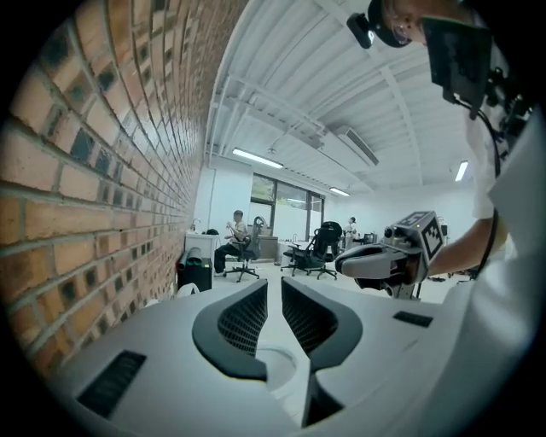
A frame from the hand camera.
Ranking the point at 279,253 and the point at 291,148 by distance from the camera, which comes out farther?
the point at 279,253

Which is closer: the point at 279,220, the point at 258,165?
the point at 258,165

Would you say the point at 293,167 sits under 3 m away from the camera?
no

